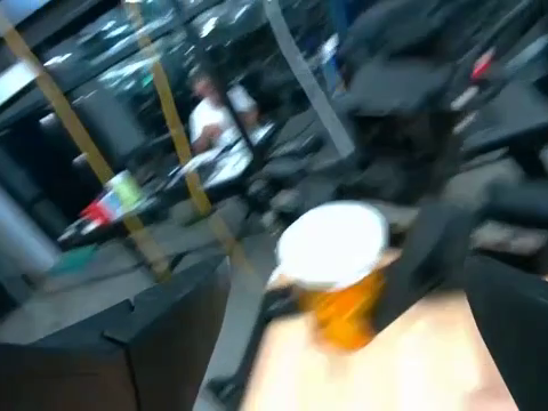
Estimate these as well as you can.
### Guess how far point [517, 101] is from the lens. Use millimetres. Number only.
935

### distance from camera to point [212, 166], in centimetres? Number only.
234.7

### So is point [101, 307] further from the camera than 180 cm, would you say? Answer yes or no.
Yes

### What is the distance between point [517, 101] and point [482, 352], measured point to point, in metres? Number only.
0.747

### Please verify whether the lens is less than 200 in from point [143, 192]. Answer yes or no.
Yes

